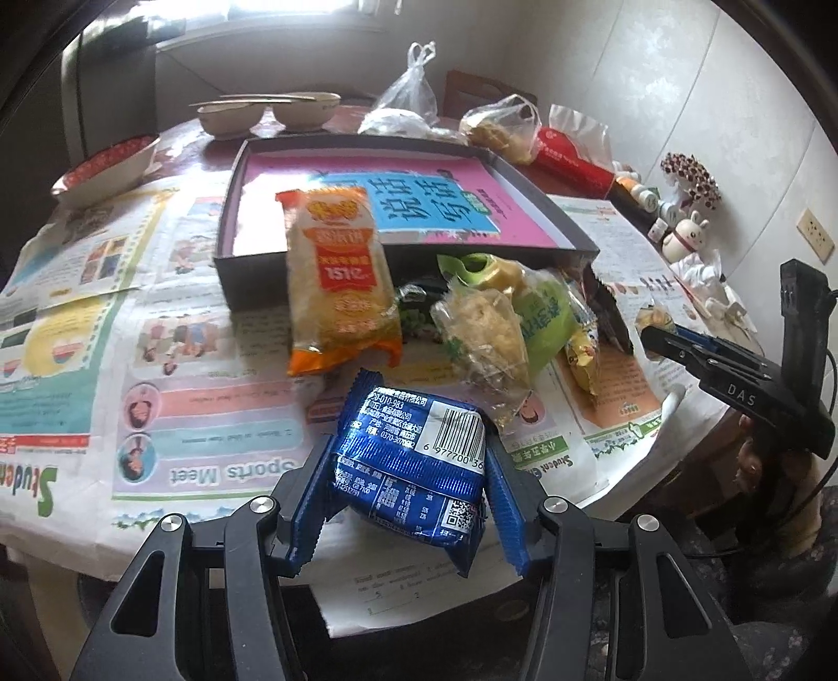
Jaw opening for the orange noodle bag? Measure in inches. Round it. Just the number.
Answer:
2
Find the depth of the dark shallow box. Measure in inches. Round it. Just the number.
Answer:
12
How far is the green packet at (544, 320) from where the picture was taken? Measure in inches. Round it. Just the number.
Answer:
7
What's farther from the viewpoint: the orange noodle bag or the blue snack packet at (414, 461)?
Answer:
orange noodle bag
